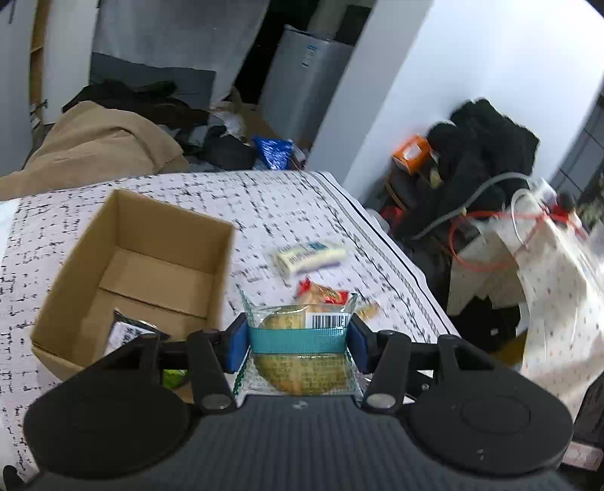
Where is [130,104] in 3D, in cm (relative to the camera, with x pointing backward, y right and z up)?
(-110.4, -86.4, 75.0)

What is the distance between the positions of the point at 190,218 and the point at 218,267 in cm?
7.1

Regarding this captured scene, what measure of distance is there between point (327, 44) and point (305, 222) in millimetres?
1081

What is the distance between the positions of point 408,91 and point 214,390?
0.987m

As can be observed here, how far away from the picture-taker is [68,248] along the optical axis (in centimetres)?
29.1

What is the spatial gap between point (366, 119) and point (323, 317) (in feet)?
2.935

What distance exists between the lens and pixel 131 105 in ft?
3.627

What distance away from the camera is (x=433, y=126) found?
0.840 metres

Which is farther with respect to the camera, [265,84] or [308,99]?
[265,84]

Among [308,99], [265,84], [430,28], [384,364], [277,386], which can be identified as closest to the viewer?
[384,364]

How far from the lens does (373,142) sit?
2.953 ft

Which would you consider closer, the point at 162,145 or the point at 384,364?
the point at 384,364

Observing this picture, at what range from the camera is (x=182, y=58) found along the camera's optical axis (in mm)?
1404

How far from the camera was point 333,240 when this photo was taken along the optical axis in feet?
1.633

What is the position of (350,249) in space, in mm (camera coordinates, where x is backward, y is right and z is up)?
(-493, 92, 2)

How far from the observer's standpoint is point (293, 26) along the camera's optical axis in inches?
61.41

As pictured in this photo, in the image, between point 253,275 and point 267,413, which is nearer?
point 267,413

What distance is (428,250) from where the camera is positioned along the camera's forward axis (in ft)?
2.883

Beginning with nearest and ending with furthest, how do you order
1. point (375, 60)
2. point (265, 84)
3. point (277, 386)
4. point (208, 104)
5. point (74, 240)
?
point (277, 386), point (74, 240), point (375, 60), point (265, 84), point (208, 104)

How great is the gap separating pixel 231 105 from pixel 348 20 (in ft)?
3.288

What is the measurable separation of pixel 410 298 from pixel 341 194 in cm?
27.4

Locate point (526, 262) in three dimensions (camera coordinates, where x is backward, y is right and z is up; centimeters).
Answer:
(-36.5, 39.3, -2.1)

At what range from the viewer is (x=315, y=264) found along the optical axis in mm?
414
